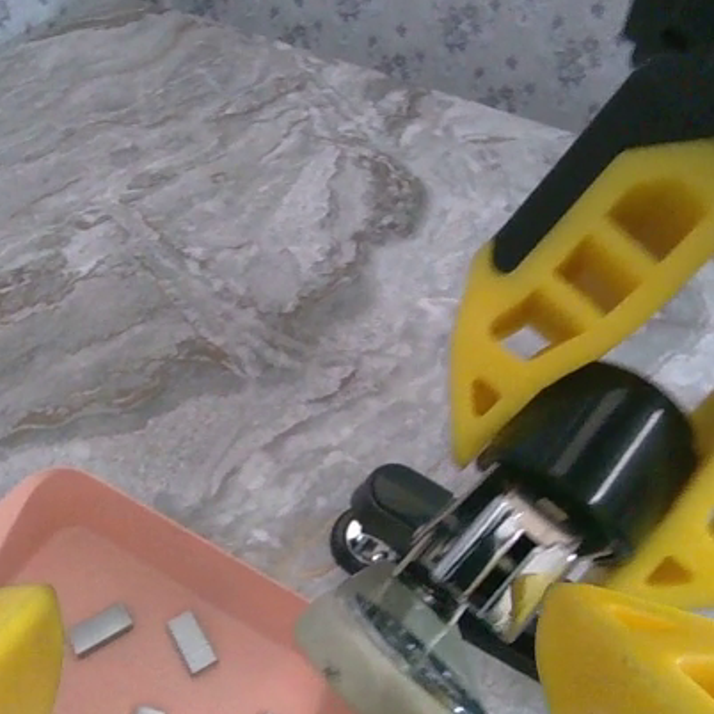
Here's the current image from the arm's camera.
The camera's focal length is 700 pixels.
The shallow salmon-pink rectangular tray at pixel (41, 542) and the point at pixel (595, 443), which one is more close to the robot fingers?
point at pixel (595, 443)
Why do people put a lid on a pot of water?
A lid traps heat, so the water boils faster.
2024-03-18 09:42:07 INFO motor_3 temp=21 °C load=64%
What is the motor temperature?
The motor temperature is 21 °C.
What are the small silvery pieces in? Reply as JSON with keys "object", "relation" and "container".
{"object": "small silvery pieces", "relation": "in", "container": "tray"}
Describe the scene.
Gripper fingers reach in over a marbled surface, near a black, chrome and translucent object. A shallow tray at the lower left holds some small silvery blocks. Behind the surface is a pale backdrop with a floral pattern.
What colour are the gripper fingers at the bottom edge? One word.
Yellow
